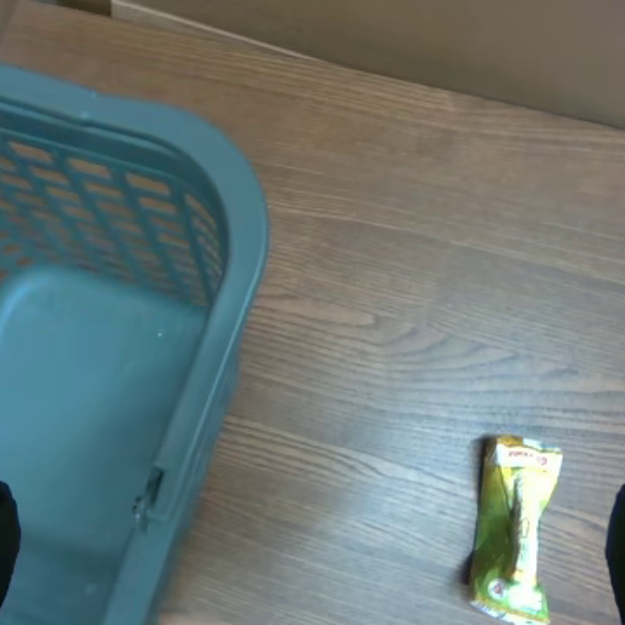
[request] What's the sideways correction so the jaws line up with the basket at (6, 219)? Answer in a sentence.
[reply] Centering the tool tip on the basket at (6, 219) calls for a sideways translation of 22.5 cm left.
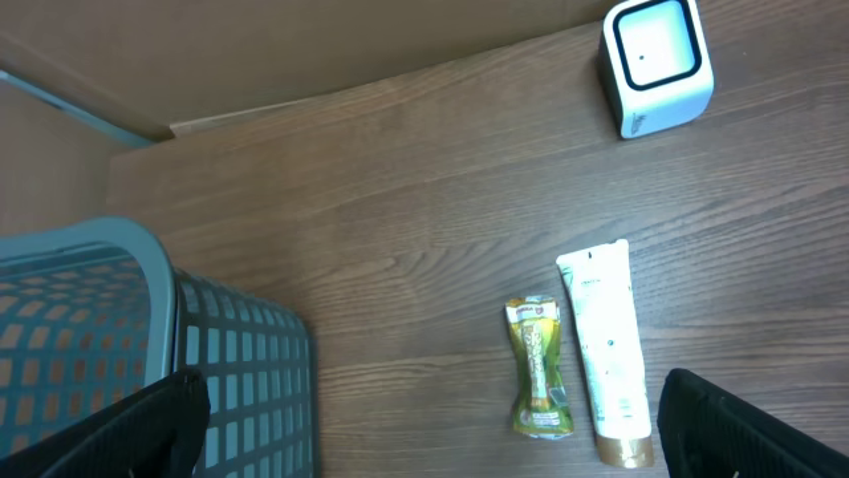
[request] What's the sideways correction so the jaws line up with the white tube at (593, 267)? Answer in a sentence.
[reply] Centering the tool tip on the white tube at (593, 267) calls for a sideways translation of 17.3 cm right.
